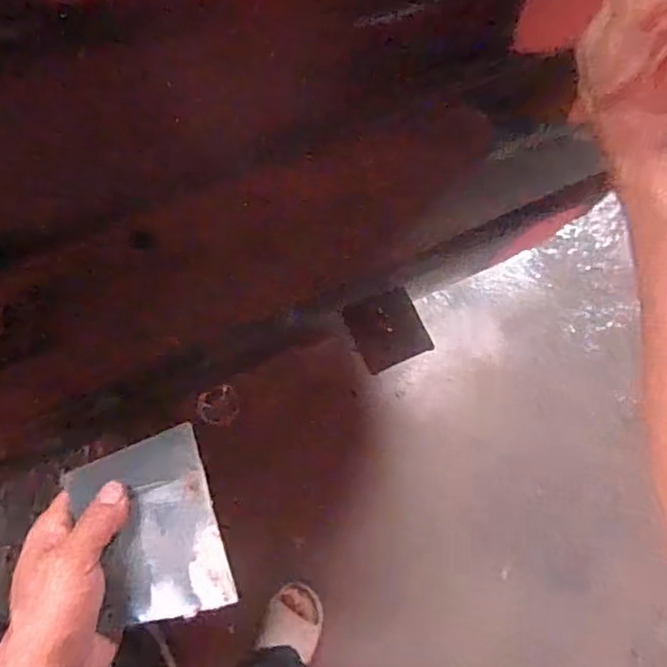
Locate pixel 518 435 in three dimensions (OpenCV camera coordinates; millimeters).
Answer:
(413, 229, 1399)

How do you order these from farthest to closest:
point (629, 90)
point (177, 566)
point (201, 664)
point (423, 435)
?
1. point (423, 435)
2. point (201, 664)
3. point (177, 566)
4. point (629, 90)

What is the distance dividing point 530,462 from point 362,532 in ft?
1.358

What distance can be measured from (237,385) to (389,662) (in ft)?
2.310

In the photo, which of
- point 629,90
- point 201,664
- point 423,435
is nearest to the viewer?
point 629,90

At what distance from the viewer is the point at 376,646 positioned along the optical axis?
4.635ft

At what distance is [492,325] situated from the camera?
1471 millimetres

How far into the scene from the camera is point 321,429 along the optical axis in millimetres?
1435

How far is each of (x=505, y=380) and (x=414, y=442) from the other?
0.832 feet

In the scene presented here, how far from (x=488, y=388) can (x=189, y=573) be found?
112.2 centimetres

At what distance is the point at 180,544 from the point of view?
412 millimetres

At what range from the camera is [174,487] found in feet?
1.402

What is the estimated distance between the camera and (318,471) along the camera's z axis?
144.1 cm

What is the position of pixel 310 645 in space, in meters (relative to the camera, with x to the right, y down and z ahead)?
(-0.046, 0.625, 1.252)

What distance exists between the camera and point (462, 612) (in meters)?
1.376

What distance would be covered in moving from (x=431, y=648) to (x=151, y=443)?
1.180m

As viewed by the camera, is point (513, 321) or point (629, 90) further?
point (513, 321)

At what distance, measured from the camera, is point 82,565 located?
36.4 centimetres

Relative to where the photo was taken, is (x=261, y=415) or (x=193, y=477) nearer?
(x=193, y=477)

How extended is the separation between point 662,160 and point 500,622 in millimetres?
1231

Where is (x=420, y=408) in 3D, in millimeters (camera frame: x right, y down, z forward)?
(198, 171, 1418)

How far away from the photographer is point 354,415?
1.435m
